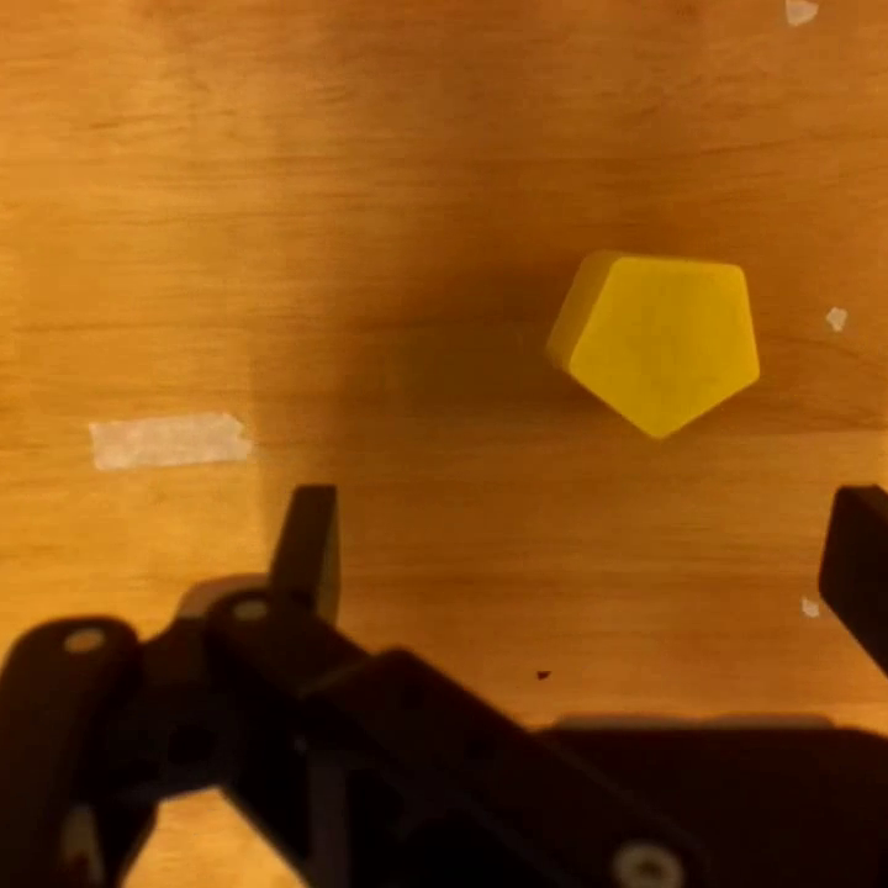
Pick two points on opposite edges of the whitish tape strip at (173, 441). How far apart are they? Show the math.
Physical size ≈ 4.4 cm
Endpoints: (91, 447), (250, 436)
Size in the image = √((250 - 91)² + (447 - 436)²) = 159 px
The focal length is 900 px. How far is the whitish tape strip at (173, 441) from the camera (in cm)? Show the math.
Depth = focal length · physical size / size in the image = 900 · 4.4 / 159 = 24.9 cm
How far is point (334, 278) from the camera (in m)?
0.237
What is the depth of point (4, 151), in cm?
23.2
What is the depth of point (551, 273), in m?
0.237
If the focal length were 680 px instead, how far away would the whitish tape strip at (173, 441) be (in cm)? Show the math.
Depth = focal length · physical size / size in the image = 680 · 4.4 / 159 = 18.8 cm
